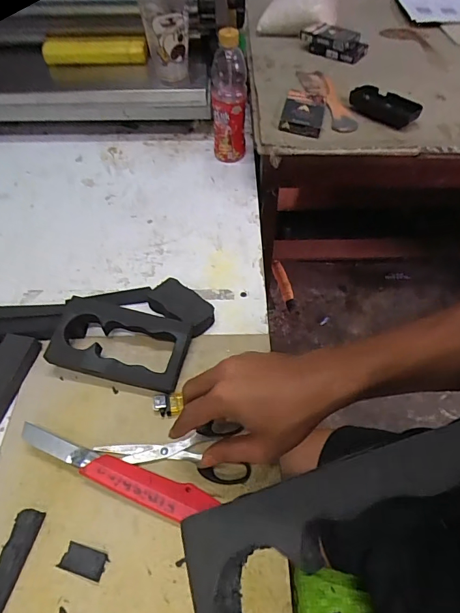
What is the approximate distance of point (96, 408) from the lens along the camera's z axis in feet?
1.483

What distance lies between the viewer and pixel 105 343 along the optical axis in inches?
19.60

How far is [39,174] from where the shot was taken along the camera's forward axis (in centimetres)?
75.0

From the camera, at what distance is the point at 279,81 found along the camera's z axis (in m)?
0.793

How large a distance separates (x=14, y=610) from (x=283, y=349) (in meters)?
1.086

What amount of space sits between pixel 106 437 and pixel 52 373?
0.107 m

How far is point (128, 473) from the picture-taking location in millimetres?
388

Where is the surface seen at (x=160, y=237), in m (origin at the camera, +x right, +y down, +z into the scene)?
(-0.105, -0.104, 0.626)

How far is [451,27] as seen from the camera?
92.8cm

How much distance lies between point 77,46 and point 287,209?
81.7 centimetres

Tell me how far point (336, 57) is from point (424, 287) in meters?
0.934

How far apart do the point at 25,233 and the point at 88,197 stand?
0.390 feet

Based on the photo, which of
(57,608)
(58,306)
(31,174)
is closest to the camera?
(57,608)

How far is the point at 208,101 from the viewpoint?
2.578 feet

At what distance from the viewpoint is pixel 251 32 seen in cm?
106.5

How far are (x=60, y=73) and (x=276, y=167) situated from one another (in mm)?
517

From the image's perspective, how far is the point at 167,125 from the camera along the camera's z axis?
820 millimetres

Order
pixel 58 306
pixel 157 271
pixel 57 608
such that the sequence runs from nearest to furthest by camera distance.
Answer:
1. pixel 57 608
2. pixel 58 306
3. pixel 157 271

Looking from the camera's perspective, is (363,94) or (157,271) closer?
(157,271)

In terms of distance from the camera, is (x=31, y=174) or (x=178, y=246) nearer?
(x=178, y=246)

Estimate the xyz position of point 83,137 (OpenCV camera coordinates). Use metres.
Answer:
(-0.302, -0.349, 0.856)

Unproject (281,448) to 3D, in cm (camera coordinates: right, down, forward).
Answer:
(3.9, 10.8, 31.7)

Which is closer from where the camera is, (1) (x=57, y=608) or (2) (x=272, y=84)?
(1) (x=57, y=608)
